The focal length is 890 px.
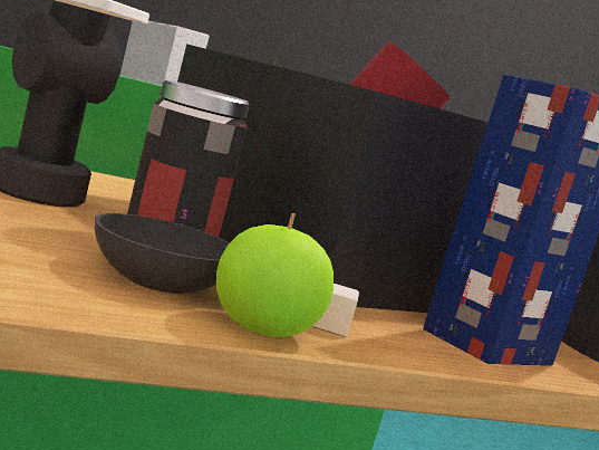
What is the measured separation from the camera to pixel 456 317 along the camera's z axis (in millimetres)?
690

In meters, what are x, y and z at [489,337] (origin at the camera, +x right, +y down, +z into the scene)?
(0.139, 0.083, 0.665)

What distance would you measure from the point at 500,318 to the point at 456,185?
0.458 ft

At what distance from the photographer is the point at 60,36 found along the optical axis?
0.756 m

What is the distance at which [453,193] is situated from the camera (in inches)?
29.72

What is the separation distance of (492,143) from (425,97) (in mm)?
154

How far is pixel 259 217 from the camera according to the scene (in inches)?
30.44

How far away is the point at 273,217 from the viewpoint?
757 millimetres

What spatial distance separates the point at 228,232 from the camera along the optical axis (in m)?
0.807

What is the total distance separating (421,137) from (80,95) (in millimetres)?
306

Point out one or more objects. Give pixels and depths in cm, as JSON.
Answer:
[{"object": "jar", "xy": [190, 156], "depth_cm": 68.4}, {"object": "block", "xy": [339, 312], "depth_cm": 62.2}, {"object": "box", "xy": [530, 221], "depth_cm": 65.0}, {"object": "bowl", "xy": [157, 262], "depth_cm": 57.5}]

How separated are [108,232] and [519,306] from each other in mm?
305

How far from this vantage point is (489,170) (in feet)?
2.240

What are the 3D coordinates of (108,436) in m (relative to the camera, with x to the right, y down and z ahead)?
(-0.276, 0.305, 1.260)

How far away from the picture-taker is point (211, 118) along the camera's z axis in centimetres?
68.3
